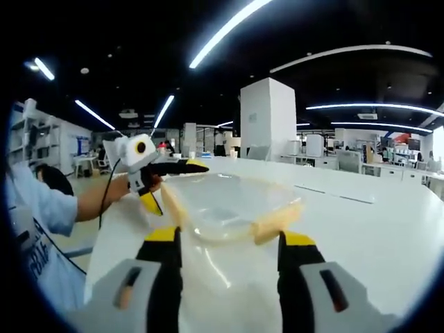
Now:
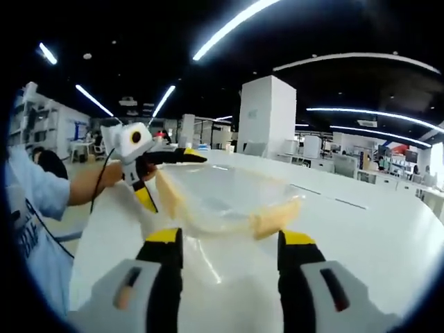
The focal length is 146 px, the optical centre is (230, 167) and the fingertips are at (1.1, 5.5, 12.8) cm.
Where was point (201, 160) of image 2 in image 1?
[203, 170]
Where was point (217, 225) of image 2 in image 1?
[221, 234]
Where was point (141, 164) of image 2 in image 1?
[146, 174]
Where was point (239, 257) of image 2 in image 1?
[244, 262]
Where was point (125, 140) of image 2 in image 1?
[130, 150]
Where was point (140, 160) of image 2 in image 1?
[145, 171]
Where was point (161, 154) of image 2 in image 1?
[164, 165]
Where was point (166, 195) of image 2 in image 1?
[171, 208]
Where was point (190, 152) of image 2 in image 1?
[192, 163]
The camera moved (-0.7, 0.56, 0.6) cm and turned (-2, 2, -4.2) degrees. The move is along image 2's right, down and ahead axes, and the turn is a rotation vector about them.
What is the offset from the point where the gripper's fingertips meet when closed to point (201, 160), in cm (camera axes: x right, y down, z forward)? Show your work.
Match in image 1: (203, 170)
Lens distortion: small
With the camera's turn undone = (203, 170) rotated by (2, -2, 4.2) degrees = (198, 163)
Disparity in x = 198 - 201 = -3 px, too small to triangulate
Depth by eye ≈ 28.6 cm
Right of the camera ≈ -5.8 cm
Down from the camera ≈ -1.5 cm
Offset = (right, down, depth) - fingertips = (-5.8, -1.5, 28.6) - (1.1, 5.5, 12.8) = (-6.9, -7.0, 15.8) cm
Between the fingers? no
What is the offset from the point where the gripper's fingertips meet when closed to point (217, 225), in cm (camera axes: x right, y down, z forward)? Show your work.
Match in image 1: (221, 234)
Lens distortion: small
With the camera's turn undone = (221, 234) rotated by (2, -2, 4.2) degrees = (211, 227)
Disparity in x = 211 - 217 = -6 px, too small to triangulate
Depth by eye ≈ 9.3 cm
Right of the camera ≈ -0.9 cm
Down from the camera ≈ 3.9 cm
Offset = (right, down, depth) - fingertips = (-0.9, 3.9, 9.3) - (1.1, 5.5, 12.8) = (-2.0, -1.6, -3.5) cm
Between the fingers? maybe
